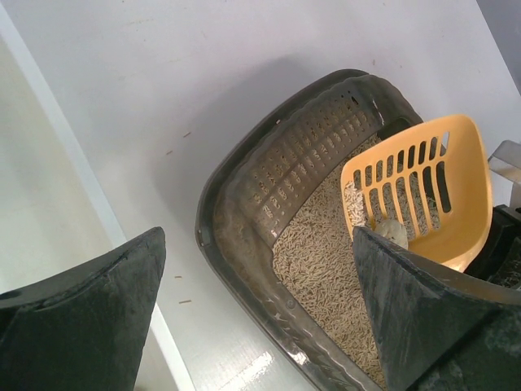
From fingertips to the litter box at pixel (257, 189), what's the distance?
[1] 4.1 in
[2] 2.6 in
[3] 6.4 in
1
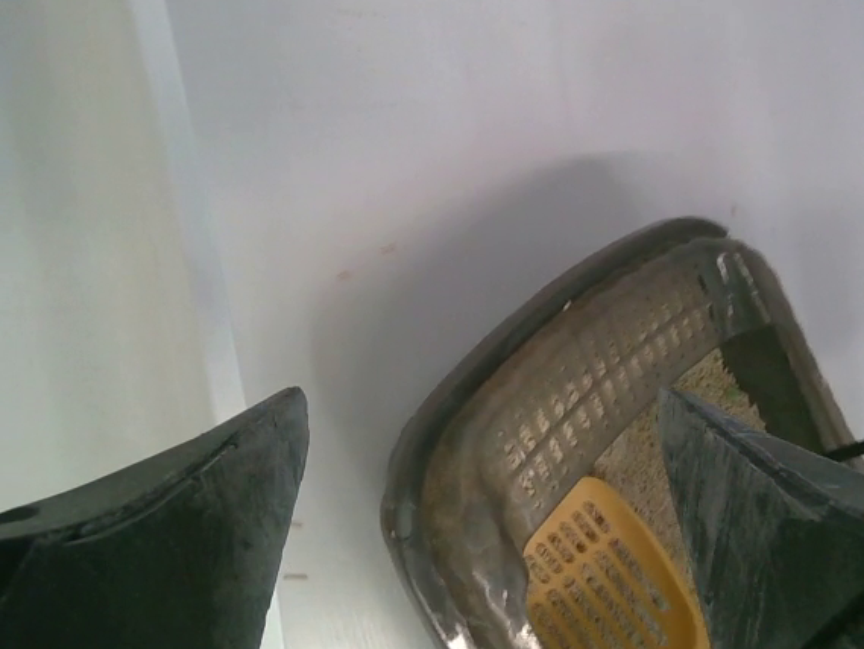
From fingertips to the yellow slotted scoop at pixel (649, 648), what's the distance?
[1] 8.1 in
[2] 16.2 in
1
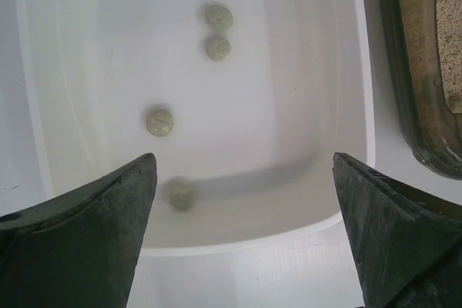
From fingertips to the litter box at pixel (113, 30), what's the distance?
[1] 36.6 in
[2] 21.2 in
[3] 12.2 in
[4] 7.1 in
3
